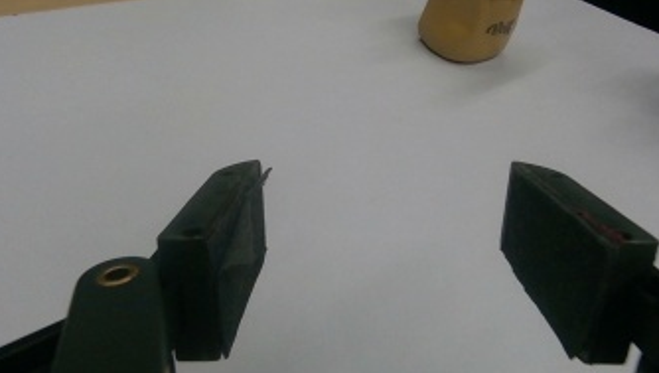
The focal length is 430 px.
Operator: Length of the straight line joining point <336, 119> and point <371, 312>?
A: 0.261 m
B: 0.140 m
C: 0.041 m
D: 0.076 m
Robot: B
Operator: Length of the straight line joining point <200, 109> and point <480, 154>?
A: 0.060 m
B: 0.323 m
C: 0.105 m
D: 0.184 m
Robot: D
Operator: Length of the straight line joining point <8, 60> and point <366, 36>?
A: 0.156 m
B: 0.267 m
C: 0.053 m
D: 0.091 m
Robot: B
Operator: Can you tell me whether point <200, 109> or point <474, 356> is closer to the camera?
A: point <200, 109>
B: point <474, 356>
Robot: B
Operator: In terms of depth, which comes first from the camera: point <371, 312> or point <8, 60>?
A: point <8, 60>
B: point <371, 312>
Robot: B
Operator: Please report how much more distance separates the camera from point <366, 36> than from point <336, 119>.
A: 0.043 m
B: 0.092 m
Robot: B
